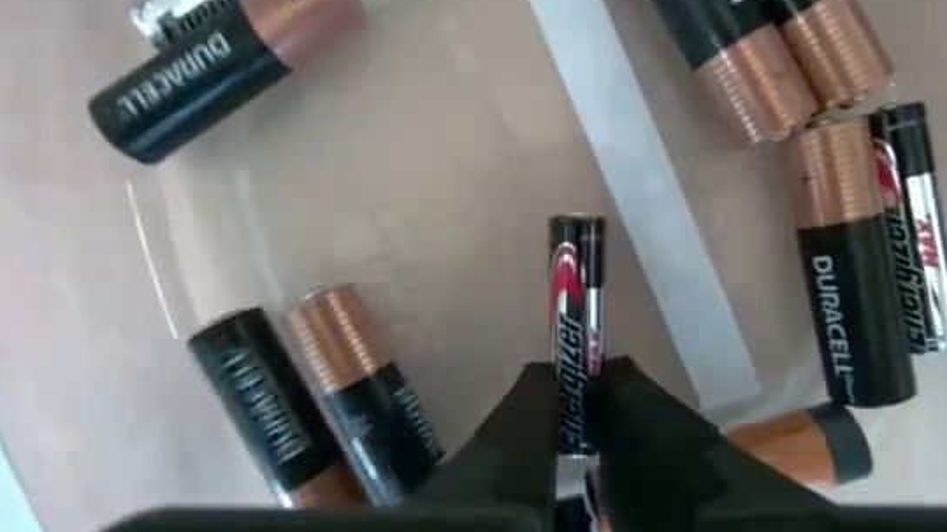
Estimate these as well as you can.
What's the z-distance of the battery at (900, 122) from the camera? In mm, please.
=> The depth is 87 millimetres.
